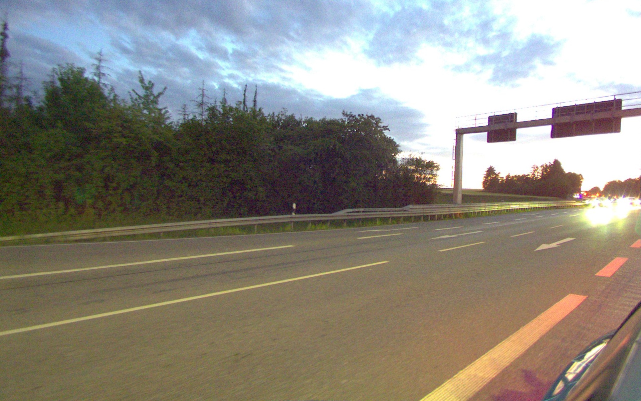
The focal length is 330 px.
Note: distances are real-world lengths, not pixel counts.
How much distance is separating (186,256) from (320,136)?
638 inches

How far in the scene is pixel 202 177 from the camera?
17745 millimetres

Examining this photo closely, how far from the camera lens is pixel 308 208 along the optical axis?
22.2 m

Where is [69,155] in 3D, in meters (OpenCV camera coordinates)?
(-11.86, -1.90, 15.92)

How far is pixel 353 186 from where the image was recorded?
78.5 feet

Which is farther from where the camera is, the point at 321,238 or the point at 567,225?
the point at 567,225

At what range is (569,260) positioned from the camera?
26.2 feet

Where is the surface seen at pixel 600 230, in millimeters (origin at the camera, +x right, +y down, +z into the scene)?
(13316, 1510, 15547)

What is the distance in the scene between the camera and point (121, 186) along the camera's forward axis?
50.6 ft

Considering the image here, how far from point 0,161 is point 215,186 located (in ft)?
28.3

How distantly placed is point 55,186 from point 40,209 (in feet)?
5.42

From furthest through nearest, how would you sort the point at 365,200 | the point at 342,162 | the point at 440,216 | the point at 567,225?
the point at 440,216 > the point at 365,200 > the point at 342,162 > the point at 567,225

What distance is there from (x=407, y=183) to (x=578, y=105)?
43.4 feet

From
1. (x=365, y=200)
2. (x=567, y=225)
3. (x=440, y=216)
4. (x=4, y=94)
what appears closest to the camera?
(x=4, y=94)

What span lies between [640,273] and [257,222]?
12.5m

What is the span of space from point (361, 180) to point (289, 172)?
6.33m

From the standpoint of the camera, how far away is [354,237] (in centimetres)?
1262

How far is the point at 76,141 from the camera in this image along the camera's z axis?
614 inches

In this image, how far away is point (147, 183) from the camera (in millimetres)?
16168

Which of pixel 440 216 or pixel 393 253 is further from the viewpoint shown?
pixel 440 216

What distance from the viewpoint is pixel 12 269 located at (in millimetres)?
6784

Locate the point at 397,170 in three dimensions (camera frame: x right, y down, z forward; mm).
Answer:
(6951, -2115, 28421)

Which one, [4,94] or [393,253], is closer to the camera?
[393,253]
